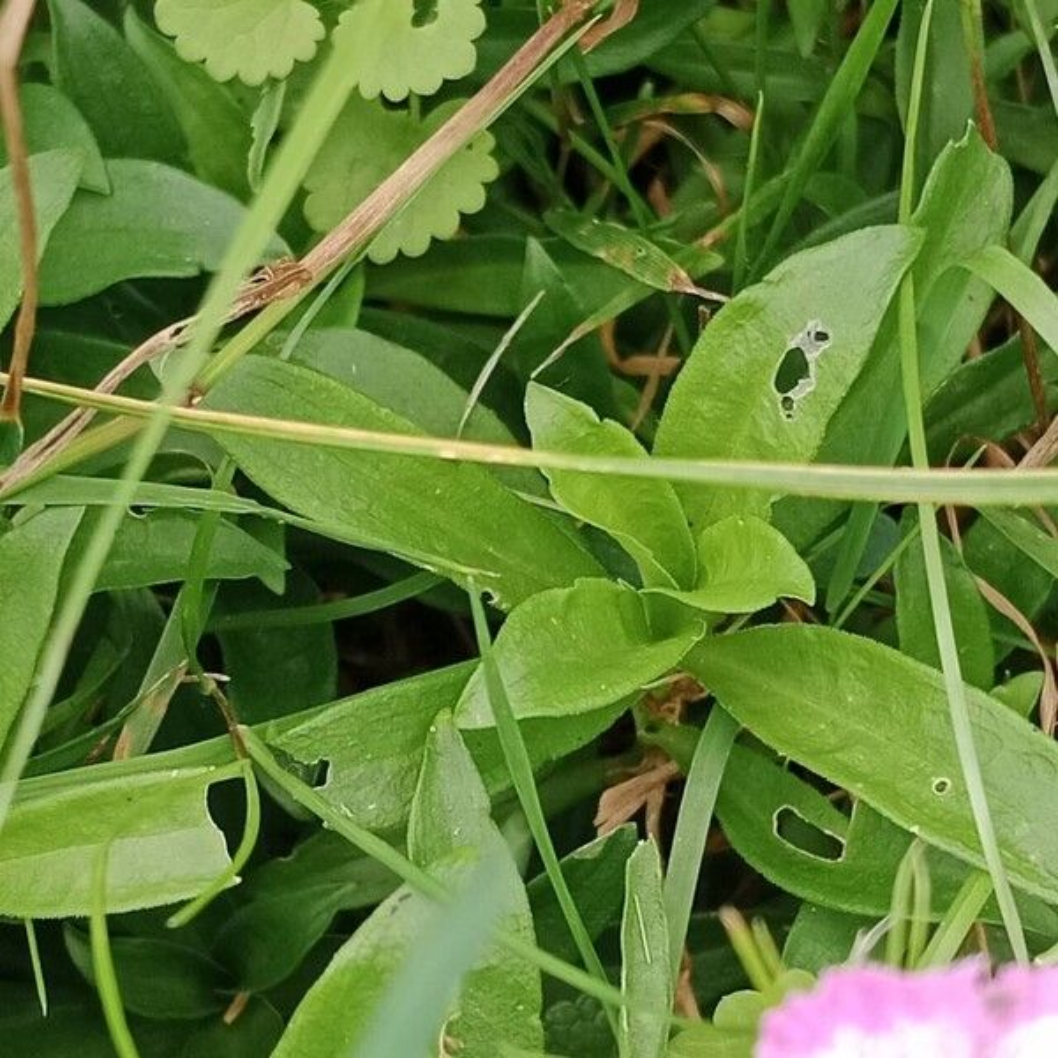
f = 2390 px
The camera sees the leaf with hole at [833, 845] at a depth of 11.4 in.
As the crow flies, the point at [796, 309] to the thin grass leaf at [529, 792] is 2.5 in.
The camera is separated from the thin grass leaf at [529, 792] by 10.2 in.
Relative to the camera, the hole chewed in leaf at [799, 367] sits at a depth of 11.2 in.
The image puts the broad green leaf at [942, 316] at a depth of 11.3 in.
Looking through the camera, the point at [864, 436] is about 11.3 in away.
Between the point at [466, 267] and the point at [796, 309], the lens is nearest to the point at [796, 309].
